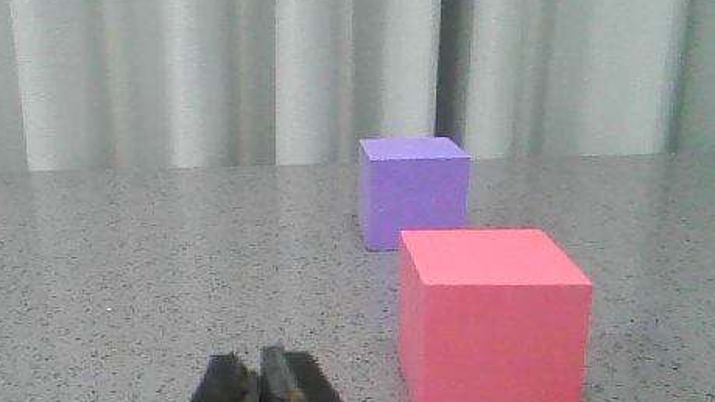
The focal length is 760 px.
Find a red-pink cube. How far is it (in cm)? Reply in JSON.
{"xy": [493, 299], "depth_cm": 27.8}
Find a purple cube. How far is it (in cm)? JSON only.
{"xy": [413, 178], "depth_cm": 46.9}
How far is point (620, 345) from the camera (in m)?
0.357
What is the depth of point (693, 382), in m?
0.324
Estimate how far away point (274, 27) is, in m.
0.687
